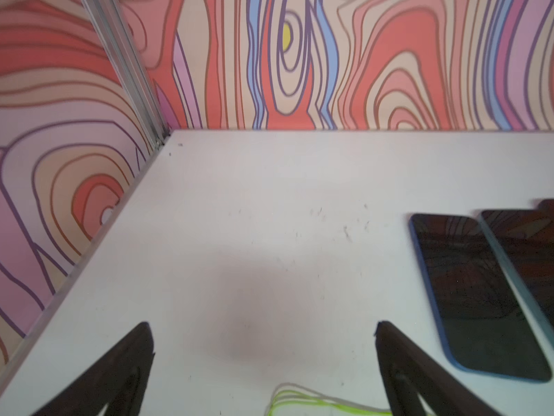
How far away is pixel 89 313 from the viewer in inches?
9.12

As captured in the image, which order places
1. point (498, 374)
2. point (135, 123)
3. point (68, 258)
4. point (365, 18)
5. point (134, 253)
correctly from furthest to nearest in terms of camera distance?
point (135, 123)
point (365, 18)
point (68, 258)
point (134, 253)
point (498, 374)

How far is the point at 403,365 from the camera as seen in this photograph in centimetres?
8.0

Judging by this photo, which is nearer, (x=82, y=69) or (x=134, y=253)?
(x=134, y=253)

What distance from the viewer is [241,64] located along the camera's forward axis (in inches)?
15.30

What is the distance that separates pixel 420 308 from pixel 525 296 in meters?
0.096

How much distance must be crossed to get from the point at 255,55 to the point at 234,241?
0.290 m

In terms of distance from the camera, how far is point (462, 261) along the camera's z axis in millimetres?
249

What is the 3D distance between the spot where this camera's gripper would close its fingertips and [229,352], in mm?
140

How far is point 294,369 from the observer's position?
0.200m

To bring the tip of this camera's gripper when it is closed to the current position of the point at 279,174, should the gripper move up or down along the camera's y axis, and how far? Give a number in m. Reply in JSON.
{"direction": "up", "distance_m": 0.097}

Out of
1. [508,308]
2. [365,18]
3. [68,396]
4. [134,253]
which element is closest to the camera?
[68,396]

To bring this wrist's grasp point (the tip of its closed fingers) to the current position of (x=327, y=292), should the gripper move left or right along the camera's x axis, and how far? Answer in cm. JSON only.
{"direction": "right", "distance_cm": 5.6}

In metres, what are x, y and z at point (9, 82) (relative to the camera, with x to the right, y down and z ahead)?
(-0.296, -0.129, 0.235)

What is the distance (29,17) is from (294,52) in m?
0.340

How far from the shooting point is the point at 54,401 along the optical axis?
56mm

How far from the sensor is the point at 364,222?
294mm

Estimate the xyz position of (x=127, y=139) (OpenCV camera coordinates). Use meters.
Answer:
(-0.271, -0.116, 0.401)

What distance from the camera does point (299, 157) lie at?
1.248 ft

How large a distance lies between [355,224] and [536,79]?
374 millimetres

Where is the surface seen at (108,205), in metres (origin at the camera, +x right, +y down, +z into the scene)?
(-0.280, -0.004, 0.368)

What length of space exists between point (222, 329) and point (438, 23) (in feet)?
1.532

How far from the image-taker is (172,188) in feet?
1.138

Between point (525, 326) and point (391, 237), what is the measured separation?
4.77 inches

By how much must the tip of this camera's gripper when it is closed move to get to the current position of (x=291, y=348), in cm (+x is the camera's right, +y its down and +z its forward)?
(1.8, 6.8, 11.4)

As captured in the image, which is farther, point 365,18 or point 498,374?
point 365,18

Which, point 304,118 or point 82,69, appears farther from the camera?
point 304,118
